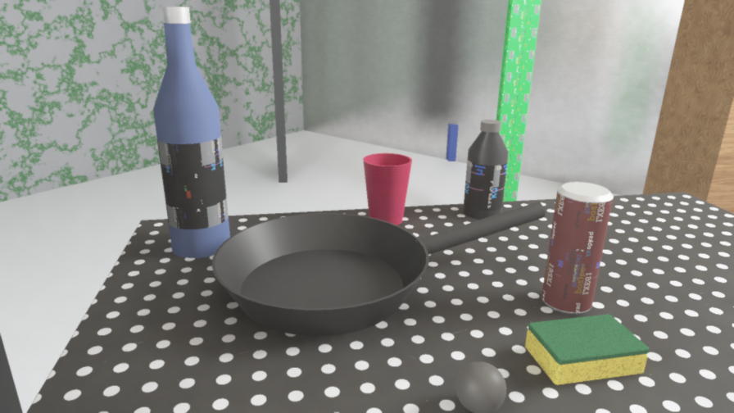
camera range to the cup at (387, 185):
74.2 centimeters
est. distance the ball at (481, 388) to the can at (576, 247):
20.2 centimeters
depth of point (161, 267):
64.4 centimeters
the can at (576, 247) camera depth:
52.6 centimeters
the ball at (481, 388) z distance from camera:
40.0 centimeters
the bottle at (486, 172) to the cup at (387, 185) dist:
15.4 centimeters
camera range to the bottle at (486, 172):
77.5 centimeters
